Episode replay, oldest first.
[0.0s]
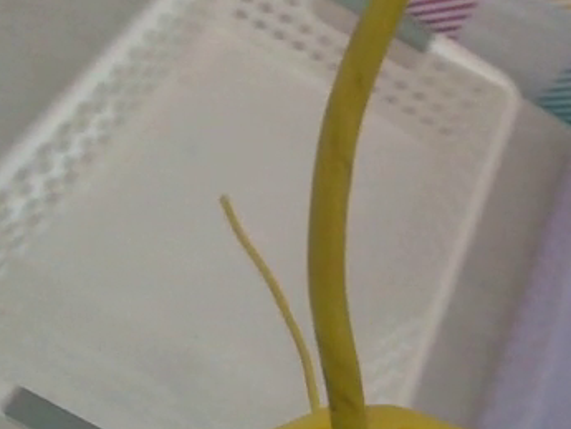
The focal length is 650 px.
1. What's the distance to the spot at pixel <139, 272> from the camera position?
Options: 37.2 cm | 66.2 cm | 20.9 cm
37.2 cm
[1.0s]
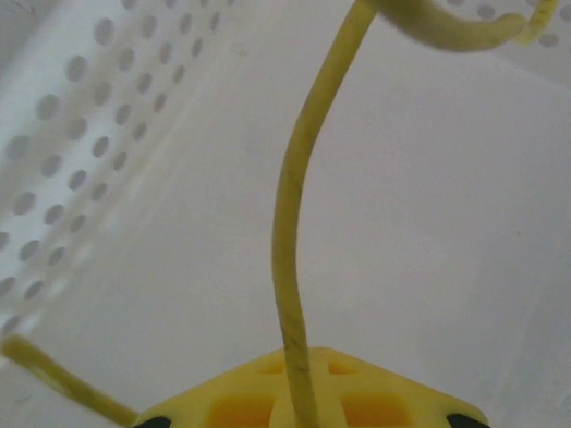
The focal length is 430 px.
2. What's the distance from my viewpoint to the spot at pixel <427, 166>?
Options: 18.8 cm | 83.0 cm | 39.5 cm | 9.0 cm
18.8 cm
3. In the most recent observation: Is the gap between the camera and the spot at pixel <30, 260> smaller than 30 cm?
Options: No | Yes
Yes
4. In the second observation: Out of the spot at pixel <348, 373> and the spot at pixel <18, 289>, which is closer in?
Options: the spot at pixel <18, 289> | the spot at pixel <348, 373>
the spot at pixel <348, 373>
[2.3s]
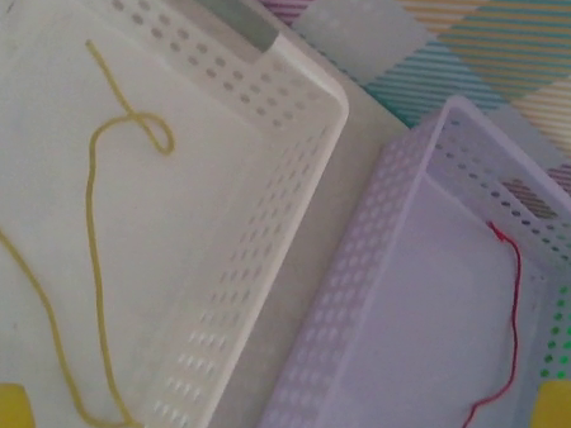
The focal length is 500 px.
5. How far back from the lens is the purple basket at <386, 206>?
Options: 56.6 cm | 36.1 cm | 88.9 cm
36.1 cm
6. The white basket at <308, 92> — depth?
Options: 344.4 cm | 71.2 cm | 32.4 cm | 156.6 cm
32.4 cm
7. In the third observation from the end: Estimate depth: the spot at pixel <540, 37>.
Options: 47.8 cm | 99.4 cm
47.8 cm
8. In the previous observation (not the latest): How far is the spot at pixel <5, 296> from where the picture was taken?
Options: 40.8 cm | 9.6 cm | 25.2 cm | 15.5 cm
15.5 cm
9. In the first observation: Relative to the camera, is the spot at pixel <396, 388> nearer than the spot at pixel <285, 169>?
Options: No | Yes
Yes
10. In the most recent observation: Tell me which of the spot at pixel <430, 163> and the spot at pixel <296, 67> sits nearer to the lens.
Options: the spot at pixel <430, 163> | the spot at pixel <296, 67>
the spot at pixel <296, 67>
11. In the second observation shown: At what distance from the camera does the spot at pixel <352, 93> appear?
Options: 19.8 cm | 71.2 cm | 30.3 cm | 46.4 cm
19.8 cm
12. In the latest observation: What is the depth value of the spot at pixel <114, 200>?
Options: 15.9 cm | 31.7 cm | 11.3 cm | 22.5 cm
31.7 cm
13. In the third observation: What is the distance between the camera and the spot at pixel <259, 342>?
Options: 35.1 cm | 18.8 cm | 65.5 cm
35.1 cm
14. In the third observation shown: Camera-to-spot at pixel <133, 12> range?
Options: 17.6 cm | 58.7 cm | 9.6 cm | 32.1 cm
32.1 cm
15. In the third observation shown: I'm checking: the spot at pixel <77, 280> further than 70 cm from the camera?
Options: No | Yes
No
